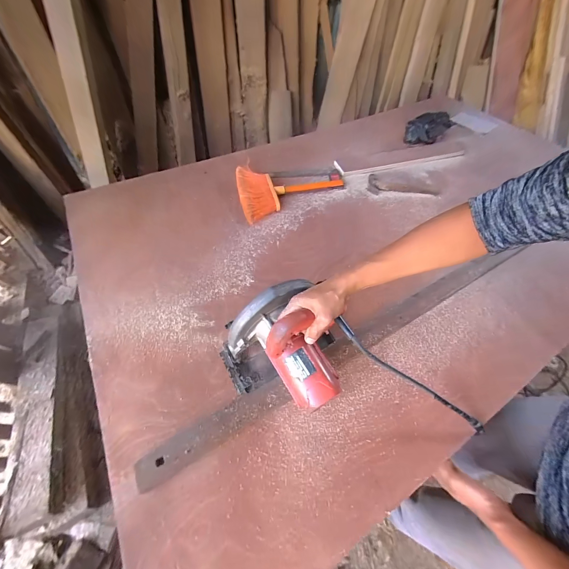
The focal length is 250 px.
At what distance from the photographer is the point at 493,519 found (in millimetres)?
401

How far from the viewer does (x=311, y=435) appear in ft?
1.61

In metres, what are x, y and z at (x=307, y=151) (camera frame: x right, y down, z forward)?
(0.101, -0.597, 1.123)

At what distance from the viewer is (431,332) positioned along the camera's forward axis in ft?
2.04

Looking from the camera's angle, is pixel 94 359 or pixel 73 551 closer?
pixel 94 359

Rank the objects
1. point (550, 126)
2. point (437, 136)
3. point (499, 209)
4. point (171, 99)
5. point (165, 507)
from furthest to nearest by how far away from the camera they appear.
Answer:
point (550, 126), point (171, 99), point (437, 136), point (165, 507), point (499, 209)

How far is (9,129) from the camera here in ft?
3.92

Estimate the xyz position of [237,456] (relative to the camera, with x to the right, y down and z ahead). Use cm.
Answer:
(-8.7, 32.1, 46.5)

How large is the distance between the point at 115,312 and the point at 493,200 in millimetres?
786

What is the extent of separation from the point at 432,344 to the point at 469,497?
0.28 m

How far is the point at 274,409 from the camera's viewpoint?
1.666ft

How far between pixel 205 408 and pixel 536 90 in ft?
7.82

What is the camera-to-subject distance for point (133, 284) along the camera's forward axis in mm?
675

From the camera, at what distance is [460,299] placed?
26.80 inches

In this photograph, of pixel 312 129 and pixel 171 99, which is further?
pixel 312 129

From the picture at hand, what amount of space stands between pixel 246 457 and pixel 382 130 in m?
1.45

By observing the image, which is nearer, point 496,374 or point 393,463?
point 393,463

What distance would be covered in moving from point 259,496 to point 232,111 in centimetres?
185.6

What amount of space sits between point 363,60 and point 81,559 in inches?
93.70

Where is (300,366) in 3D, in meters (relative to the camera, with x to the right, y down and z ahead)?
(0.028, 0.146, 0.447)

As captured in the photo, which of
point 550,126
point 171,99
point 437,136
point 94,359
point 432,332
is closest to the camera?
point 94,359

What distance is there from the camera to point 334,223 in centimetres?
85.3

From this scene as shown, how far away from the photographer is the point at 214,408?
20.29 inches
